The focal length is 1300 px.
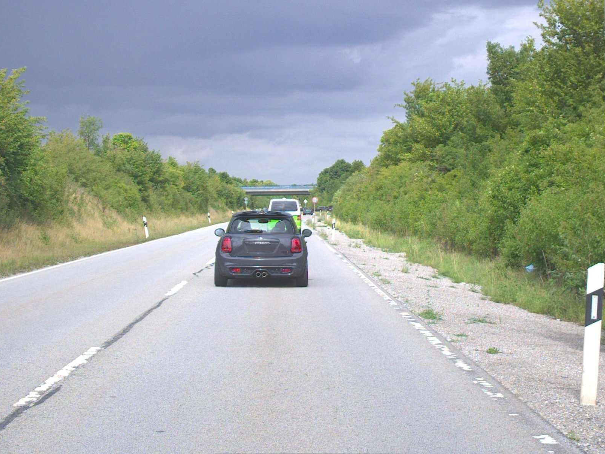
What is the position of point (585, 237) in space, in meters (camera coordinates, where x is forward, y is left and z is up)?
(23.05, -5.03, -0.18)

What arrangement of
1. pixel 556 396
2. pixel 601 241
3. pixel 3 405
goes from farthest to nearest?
pixel 601 241, pixel 556 396, pixel 3 405

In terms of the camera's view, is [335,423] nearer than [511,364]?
Yes

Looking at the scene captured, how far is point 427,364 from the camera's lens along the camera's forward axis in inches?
488

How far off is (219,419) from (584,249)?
41.6 ft

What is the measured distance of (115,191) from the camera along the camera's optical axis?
76.3 meters

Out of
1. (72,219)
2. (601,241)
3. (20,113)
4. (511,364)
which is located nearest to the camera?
(511,364)

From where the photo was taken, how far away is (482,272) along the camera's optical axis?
31836mm

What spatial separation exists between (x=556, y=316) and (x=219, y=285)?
6437 mm

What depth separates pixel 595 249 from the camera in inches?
845

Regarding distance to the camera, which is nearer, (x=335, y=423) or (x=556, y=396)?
(x=335, y=423)

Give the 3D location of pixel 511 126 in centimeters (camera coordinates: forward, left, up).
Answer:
(5144, -828, 394)

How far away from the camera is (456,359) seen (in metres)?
12.8

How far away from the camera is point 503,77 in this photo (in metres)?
53.0

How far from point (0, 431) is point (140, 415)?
3.52ft

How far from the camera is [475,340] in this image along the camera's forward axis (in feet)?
48.2

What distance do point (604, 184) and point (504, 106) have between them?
1074 inches

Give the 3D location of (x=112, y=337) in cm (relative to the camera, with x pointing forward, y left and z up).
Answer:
(1462, 214, -124)

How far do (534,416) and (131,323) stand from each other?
25.8 ft

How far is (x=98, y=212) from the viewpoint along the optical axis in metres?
69.7

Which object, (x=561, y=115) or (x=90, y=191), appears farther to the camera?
(x=90, y=191)

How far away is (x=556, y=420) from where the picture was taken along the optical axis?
9355 mm

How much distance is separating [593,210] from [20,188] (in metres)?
29.5
